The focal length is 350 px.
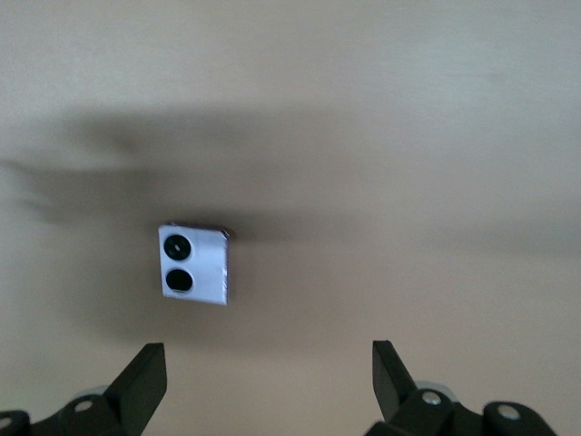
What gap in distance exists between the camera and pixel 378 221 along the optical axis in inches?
13.65

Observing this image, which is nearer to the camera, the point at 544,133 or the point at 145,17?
the point at 544,133

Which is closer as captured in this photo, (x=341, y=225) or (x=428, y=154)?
(x=428, y=154)

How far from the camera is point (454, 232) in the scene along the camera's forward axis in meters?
0.339

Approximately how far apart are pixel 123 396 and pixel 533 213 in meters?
0.353

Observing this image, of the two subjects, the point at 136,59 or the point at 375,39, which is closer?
the point at 375,39

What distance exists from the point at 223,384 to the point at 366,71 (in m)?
0.397

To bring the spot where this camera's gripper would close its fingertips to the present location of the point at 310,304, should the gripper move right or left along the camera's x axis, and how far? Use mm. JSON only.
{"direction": "right", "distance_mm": 31}

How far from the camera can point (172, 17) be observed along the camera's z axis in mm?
317

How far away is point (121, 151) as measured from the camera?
1.198ft

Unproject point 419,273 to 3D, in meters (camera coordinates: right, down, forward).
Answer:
(0.130, 0.055, 0.357)

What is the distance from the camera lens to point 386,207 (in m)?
0.341

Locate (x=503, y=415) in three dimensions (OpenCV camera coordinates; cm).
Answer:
(5.7, 5.3, 9.4)

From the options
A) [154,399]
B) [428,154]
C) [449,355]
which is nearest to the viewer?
[154,399]

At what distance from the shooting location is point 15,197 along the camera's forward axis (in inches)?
15.84

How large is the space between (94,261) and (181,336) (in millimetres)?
137

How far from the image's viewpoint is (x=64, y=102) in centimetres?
35.8

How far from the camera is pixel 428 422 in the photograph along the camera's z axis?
93 millimetres

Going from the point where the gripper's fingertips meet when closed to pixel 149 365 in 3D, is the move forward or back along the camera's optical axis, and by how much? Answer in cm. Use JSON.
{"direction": "back", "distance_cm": 3.1}

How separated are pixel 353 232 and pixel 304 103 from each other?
0.438 feet

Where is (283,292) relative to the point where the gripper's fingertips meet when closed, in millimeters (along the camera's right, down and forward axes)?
(1, 21, 225)

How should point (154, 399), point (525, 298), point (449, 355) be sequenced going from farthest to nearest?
1. point (449, 355)
2. point (525, 298)
3. point (154, 399)

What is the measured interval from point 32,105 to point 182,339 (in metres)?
0.307

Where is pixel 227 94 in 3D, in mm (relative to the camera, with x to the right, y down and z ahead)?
(-62, -118, 331)

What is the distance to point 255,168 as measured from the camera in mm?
349

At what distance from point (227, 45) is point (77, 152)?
0.653ft

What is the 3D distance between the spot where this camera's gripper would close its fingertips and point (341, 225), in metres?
0.206
